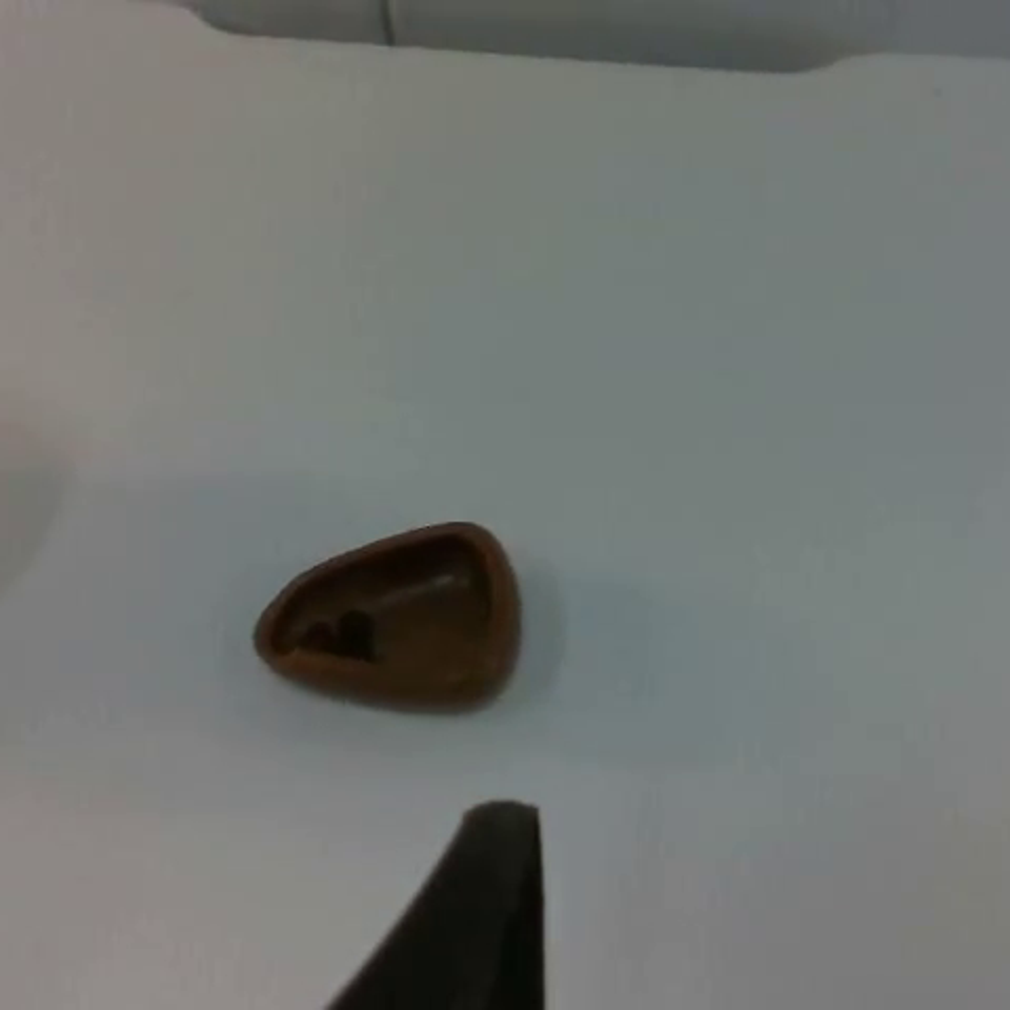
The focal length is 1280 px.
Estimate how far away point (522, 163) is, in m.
0.671
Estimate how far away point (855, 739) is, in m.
0.438
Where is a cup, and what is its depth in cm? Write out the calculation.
Pixel: (392, 615)
Endpoints: (259, 617), (520, 617)
Size in pixels = 520 − 259 = 261 px
True size ≈ 9.5 cm
Depth = focal length × true size / size in pixels = 1280 × 9.5 / 261 = 46.6 cm
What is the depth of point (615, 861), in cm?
41.4
